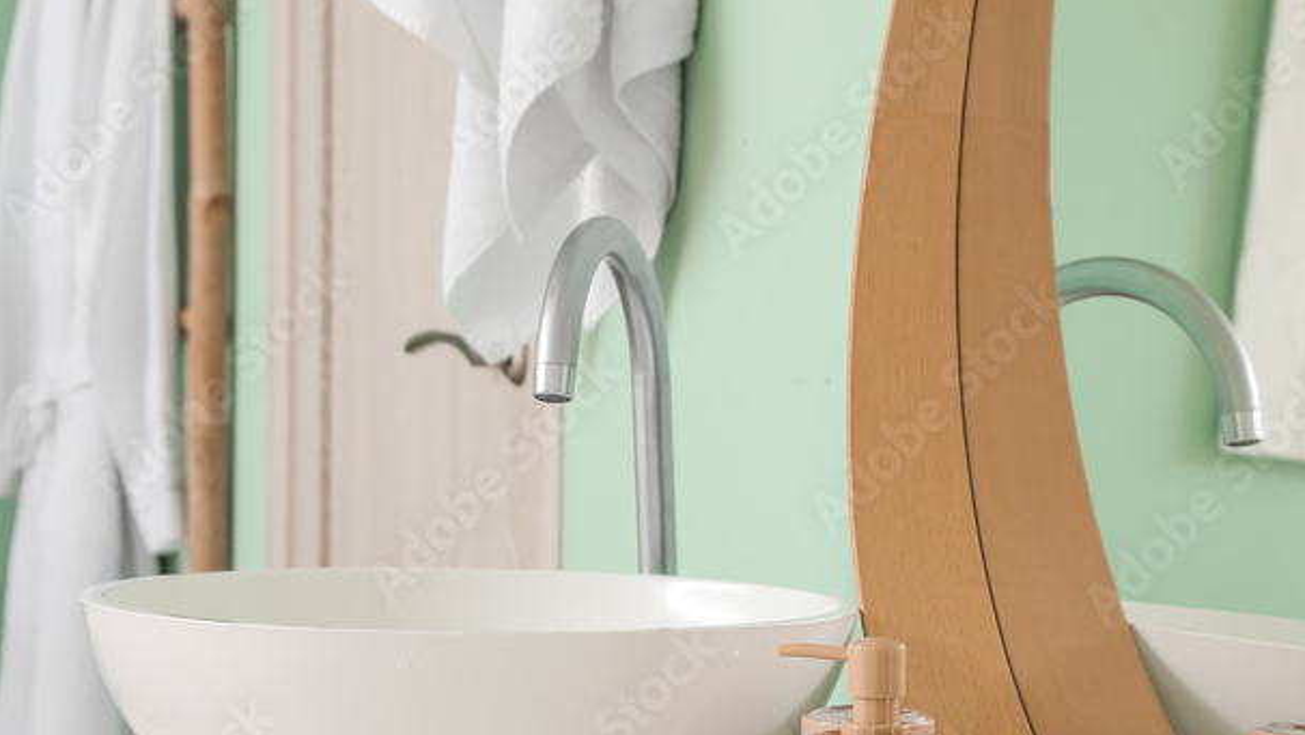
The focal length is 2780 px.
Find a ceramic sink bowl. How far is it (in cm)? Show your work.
Position in the image: (459, 712)
Edge pixels: (117, 699), (815, 705)
Apparent span = sqrt((815 - 117)^2 + (705 - 699)^2) = 698 px
Real span: about 38.2 cm
Distance = focal length * real span / apparent span = 2780 * 38.2 / 698 = 152.1 cm
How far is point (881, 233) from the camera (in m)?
1.66
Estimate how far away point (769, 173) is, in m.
2.09
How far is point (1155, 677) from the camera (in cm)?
151.9
